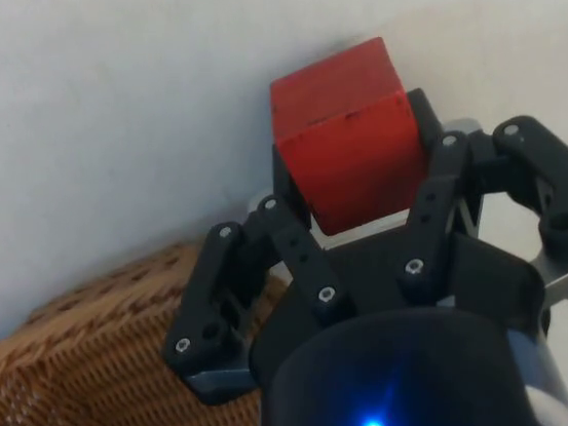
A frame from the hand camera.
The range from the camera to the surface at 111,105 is 289 mm.
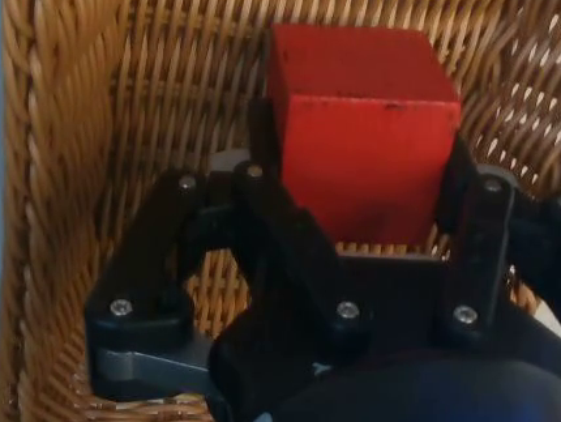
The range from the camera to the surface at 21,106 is 217 mm.
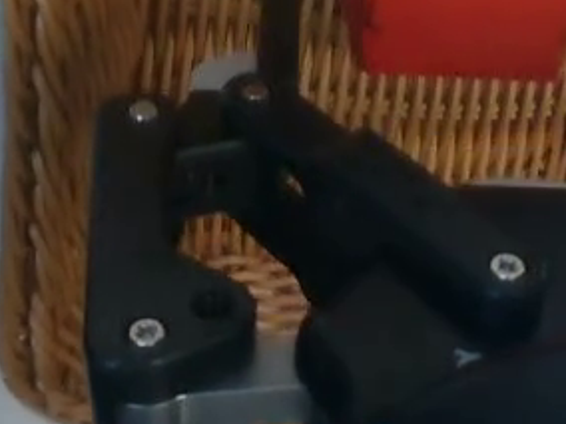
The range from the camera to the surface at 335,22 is 330 mm.
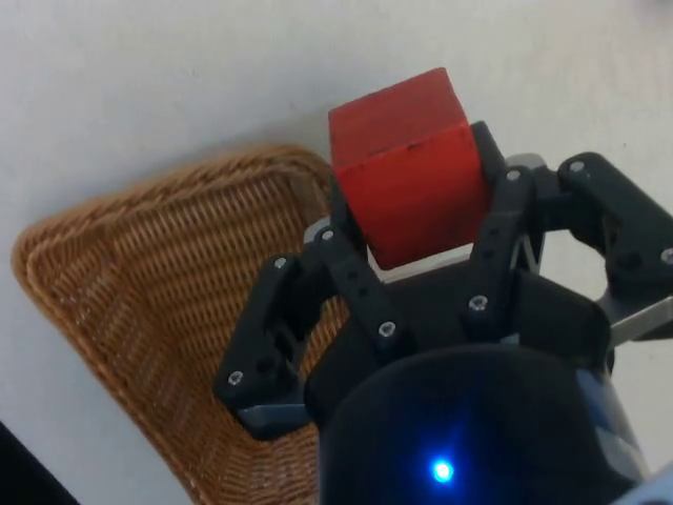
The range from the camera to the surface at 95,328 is 403 mm.
